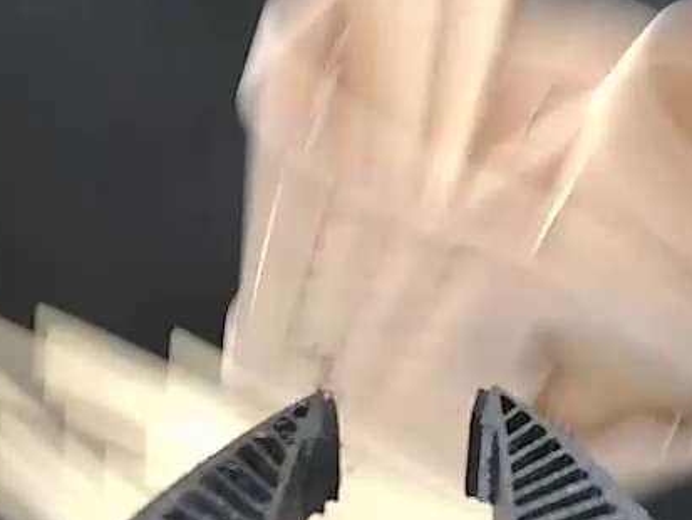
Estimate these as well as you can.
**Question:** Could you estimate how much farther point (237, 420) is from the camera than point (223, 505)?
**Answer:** 16.8 centimeters.

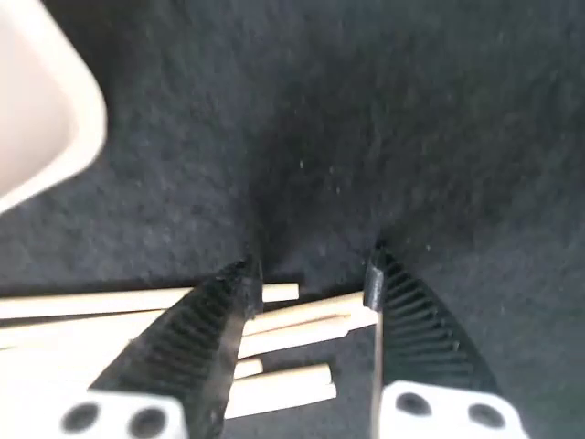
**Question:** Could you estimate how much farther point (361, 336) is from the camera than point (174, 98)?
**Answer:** 3.1 centimeters.

